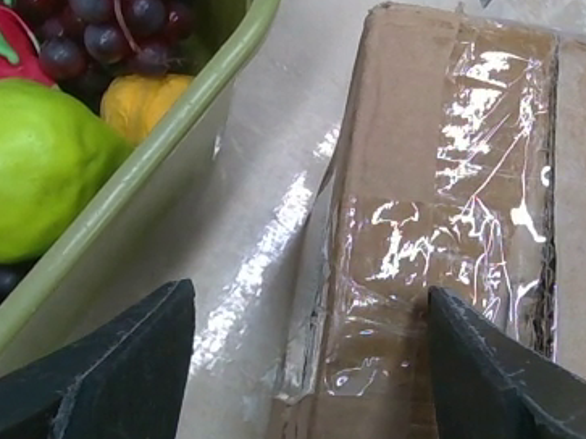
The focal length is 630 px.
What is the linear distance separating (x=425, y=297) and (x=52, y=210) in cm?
15.3

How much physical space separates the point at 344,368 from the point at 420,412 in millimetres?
20

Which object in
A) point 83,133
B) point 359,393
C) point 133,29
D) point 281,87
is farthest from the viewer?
point 281,87

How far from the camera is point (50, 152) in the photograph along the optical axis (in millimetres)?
235

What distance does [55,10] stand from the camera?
0.305 meters

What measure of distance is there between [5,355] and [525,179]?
164mm

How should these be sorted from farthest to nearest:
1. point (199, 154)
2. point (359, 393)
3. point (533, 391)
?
1. point (199, 154)
2. point (359, 393)
3. point (533, 391)

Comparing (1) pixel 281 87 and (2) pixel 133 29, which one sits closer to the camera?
(2) pixel 133 29

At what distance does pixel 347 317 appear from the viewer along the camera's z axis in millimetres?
147

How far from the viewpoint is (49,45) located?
0.297m

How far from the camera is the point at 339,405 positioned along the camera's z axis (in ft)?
0.464

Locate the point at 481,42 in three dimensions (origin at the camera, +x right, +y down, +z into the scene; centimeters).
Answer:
(5.2, -4.9, 16.9)

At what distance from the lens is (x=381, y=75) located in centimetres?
16.6

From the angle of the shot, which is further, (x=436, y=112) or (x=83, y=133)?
(x=83, y=133)

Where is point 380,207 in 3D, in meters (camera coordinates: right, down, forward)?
(0.022, -0.003, 0.155)

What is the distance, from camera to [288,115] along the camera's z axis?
0.397 metres

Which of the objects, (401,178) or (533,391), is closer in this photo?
(533,391)

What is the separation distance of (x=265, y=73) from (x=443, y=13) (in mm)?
241

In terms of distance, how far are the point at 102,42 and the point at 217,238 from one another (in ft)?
0.436

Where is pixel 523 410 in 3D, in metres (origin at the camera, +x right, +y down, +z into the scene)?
(0.029, 0.024, 0.076)

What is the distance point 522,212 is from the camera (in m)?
0.155

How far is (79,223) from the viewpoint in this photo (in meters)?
0.198

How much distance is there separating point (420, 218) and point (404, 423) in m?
0.048
